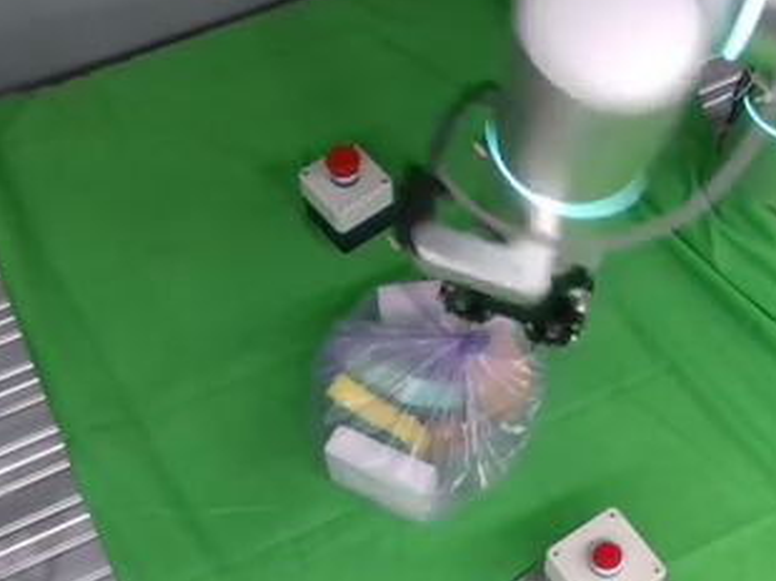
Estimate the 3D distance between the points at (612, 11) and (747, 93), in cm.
60.2
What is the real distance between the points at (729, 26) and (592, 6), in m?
0.120
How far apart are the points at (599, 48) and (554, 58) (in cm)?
2.6
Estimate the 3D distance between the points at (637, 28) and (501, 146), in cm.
14.3
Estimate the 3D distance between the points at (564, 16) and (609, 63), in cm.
3.0
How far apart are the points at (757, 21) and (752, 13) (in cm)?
0.6
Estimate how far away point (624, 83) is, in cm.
54.6
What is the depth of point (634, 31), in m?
0.533
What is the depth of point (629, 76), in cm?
54.1
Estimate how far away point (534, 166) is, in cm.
63.7
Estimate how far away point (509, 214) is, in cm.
70.5
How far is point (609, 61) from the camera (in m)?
0.536
